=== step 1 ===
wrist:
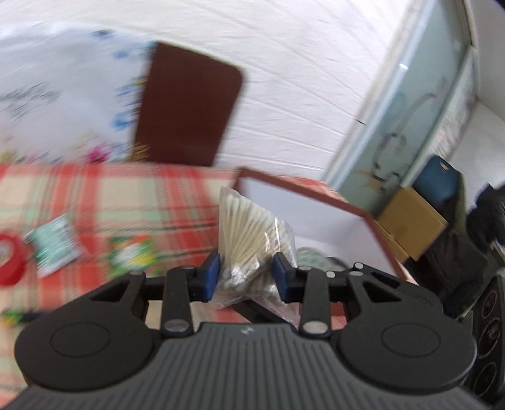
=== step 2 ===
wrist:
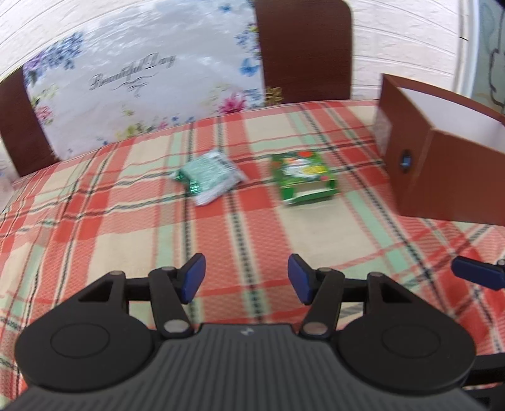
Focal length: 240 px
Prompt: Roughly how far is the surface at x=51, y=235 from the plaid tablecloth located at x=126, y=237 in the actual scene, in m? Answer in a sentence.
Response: It comes to 0.129m.

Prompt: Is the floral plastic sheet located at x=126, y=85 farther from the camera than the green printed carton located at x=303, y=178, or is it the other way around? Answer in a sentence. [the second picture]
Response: That would be the floral plastic sheet.

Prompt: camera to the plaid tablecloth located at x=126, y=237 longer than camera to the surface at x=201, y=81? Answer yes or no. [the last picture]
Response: No.

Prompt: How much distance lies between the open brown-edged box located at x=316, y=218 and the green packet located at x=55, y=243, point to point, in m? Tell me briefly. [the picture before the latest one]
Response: Close to 0.413m.

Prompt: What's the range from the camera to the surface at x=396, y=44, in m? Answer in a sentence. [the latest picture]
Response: I'd say 0.387m.

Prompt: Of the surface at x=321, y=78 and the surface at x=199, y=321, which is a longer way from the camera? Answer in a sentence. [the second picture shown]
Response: The surface at x=321, y=78 is the more distant one.

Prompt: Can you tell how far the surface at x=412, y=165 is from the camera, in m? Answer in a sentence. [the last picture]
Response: It's roughly 0.179m from the lens.

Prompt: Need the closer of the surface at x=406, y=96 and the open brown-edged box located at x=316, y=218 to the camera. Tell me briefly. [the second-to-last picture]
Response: Going with the open brown-edged box located at x=316, y=218.

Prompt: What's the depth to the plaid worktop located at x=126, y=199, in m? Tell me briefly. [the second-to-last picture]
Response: Looks like 0.336m.

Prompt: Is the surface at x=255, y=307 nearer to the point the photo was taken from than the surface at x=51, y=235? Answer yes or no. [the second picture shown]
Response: Yes.

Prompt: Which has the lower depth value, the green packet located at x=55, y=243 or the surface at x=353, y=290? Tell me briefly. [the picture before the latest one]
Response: Going with the surface at x=353, y=290.

